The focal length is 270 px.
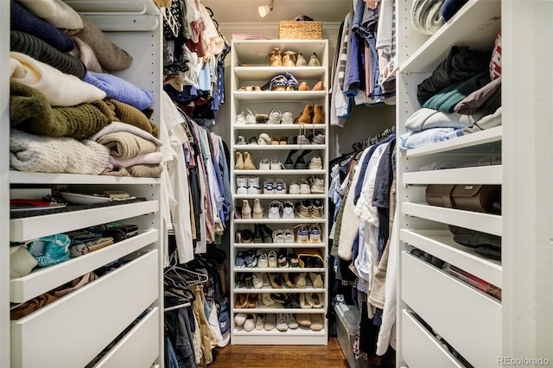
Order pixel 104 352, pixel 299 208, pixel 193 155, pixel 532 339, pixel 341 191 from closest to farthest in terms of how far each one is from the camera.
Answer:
pixel 532 339 → pixel 104 352 → pixel 193 155 → pixel 341 191 → pixel 299 208

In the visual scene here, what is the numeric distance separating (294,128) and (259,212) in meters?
0.65

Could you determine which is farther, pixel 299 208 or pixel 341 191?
pixel 299 208

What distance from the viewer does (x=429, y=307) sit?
0.73 m

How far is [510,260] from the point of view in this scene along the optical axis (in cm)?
48

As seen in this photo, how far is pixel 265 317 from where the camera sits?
2.05 metres

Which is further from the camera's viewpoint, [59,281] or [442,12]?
[442,12]

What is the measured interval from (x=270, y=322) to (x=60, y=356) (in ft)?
5.58

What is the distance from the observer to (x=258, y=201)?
1.97 metres

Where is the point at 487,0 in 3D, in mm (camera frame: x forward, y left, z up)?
(576, -444, 386)

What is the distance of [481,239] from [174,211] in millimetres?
1115

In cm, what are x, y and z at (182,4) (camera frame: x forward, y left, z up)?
(113, 39, 74)

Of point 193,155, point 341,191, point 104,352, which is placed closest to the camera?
point 104,352

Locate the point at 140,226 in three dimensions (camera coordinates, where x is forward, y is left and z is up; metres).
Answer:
(0.91, 0.45, -0.14)

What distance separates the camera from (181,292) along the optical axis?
141 centimetres

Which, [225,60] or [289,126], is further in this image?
[225,60]

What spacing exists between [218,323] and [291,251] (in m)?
0.73

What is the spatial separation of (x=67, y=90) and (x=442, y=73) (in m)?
0.93

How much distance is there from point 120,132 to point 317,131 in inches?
59.7

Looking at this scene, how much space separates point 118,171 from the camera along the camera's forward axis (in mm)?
712

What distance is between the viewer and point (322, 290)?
6.28 feet

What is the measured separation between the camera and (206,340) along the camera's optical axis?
1.58 metres

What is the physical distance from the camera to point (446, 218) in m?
0.67
